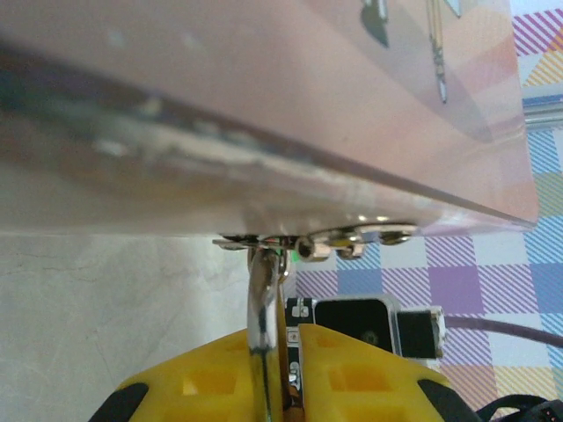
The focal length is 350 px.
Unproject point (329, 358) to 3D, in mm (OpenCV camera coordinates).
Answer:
(11, 30, 71)

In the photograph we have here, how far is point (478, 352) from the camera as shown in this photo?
0.61 meters

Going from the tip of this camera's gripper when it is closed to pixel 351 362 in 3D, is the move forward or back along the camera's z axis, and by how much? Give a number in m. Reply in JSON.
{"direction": "back", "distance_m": 0.022}

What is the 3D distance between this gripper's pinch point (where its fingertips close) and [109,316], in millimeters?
113

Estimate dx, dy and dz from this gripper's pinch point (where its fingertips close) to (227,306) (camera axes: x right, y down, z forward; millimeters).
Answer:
(-46, 51, 224)

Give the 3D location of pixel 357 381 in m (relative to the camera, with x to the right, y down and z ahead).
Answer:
(0.017, 0.035, 0.071)

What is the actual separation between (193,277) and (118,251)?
0.09 m

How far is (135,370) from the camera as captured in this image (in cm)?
18.4

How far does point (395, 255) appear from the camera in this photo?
695 mm

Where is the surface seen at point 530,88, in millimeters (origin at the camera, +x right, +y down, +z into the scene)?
(473, -230, 636)

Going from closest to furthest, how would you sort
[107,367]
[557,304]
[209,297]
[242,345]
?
[242,345]
[107,367]
[209,297]
[557,304]

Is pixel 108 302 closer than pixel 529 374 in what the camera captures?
Yes

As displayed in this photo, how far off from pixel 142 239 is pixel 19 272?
0.07 meters

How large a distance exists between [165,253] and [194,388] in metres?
0.16

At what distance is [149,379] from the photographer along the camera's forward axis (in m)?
0.06

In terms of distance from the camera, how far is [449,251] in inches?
26.53

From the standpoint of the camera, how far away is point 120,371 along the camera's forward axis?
0.570ft

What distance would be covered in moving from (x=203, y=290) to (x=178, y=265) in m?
0.04

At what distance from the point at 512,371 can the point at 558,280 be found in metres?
0.18

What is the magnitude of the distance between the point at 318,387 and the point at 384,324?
12.6 cm

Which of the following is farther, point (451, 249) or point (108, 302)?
point (451, 249)

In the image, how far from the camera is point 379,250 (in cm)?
70.5

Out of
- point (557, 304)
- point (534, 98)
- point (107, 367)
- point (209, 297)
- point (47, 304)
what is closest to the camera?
point (47, 304)

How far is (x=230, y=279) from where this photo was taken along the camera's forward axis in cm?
32.9

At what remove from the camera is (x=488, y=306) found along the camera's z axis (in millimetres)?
629

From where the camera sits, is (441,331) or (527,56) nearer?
(441,331)

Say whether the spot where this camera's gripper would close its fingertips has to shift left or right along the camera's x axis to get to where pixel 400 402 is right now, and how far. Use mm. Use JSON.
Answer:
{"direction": "right", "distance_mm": 20}
